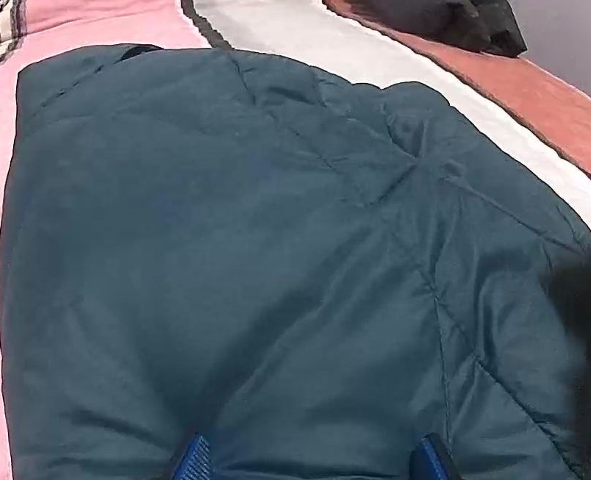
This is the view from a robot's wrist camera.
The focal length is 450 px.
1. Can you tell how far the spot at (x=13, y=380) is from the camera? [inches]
Depth: 4.3 inches.
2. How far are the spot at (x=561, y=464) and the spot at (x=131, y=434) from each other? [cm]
Estimated: 12.0 centimeters.
